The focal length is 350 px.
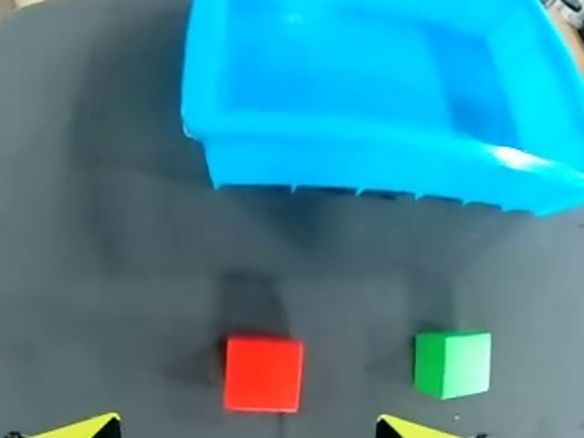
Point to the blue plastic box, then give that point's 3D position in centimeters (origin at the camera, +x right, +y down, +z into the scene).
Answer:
[381, 70], at (5.8, -9.5, 20.4)

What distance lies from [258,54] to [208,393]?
186mm

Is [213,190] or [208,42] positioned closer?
[208,42]

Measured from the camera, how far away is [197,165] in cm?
17.3

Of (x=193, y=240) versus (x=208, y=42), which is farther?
(x=193, y=240)

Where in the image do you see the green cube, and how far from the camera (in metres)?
(451, 362), 0.138 metres

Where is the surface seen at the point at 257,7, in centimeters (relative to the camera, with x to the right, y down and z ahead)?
(-1.7, -14.0, 19.9)

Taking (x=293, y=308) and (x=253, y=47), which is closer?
(x=293, y=308)

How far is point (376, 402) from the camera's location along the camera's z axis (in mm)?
155

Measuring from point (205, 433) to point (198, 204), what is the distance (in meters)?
0.112

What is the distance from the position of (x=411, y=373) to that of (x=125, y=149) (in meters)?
0.191

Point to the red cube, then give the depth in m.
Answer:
[263,372], 0.126 m

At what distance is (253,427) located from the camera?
14.3 cm

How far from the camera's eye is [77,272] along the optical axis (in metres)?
0.148

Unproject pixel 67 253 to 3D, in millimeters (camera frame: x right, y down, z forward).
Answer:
(-112, 13, 149)

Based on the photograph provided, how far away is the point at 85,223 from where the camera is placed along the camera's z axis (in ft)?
0.510

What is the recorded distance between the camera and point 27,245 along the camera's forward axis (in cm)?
14.6

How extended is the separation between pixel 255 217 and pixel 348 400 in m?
0.101

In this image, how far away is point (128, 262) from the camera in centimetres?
15.4

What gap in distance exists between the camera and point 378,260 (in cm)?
17.4
